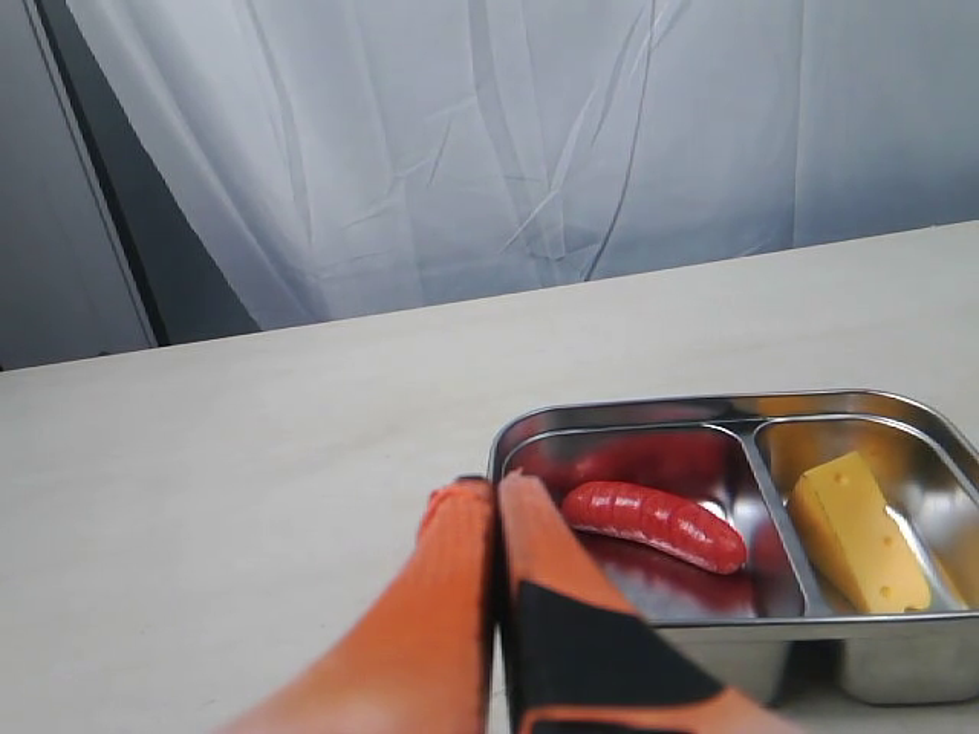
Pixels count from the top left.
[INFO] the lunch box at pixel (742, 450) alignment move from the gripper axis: Right: 12.9 centimetres and down: 12.0 centimetres.
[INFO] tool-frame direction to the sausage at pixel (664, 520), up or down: Down.
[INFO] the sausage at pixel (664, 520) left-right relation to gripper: Right.
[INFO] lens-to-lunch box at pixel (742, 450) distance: 38.7 centimetres.
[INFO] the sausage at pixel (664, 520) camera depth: 38.2 centimetres.
